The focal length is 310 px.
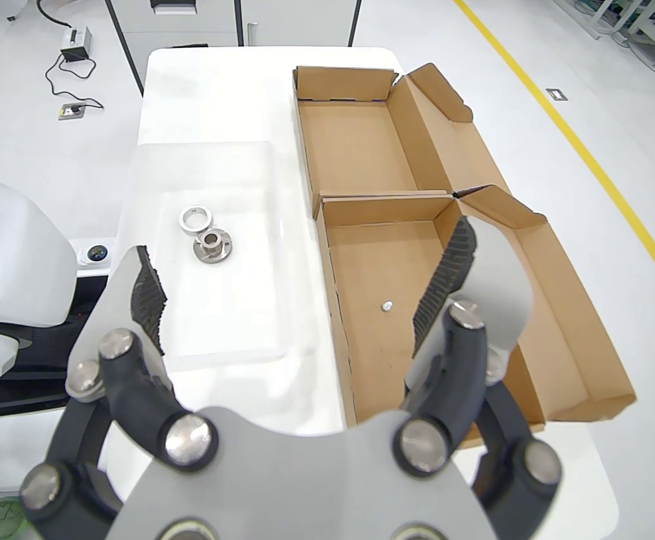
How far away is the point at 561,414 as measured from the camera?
398mm

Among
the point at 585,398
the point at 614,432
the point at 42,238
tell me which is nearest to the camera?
the point at 42,238

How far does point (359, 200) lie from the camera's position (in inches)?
17.86

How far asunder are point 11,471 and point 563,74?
3.40m

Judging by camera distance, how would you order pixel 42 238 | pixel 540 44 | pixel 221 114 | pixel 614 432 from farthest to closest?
pixel 540 44 → pixel 614 432 → pixel 221 114 → pixel 42 238

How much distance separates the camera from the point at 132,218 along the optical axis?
1.482 ft

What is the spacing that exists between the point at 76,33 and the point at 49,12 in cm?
49.0

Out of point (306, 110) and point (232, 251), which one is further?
point (306, 110)

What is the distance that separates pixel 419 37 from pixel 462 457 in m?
2.67

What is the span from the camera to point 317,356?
42.4 cm

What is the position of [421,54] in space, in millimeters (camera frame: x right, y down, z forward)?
(660, -1517, 2032)

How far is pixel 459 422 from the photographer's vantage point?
0.219ft

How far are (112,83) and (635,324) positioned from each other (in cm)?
285.1

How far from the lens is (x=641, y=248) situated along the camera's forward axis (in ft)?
5.02

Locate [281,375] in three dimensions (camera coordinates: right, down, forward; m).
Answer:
(-0.061, 0.132, 0.409)

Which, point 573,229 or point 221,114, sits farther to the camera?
point 573,229

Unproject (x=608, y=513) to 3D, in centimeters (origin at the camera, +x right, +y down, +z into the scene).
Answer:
(35.6, 31.0, 40.3)

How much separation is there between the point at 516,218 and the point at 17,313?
77.2cm

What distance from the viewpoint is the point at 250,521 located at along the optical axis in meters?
0.05

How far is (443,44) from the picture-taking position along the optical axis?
6.949 ft

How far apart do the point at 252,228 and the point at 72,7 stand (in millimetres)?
2808

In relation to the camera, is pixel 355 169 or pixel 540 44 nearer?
pixel 355 169

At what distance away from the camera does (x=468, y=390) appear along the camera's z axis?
7.0cm
